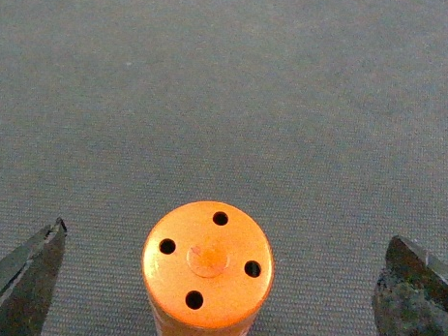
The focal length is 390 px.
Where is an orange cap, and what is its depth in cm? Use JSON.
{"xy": [207, 280], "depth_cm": 12.6}
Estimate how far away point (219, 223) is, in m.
0.15
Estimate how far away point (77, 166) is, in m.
0.26
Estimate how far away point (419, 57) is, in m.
0.34
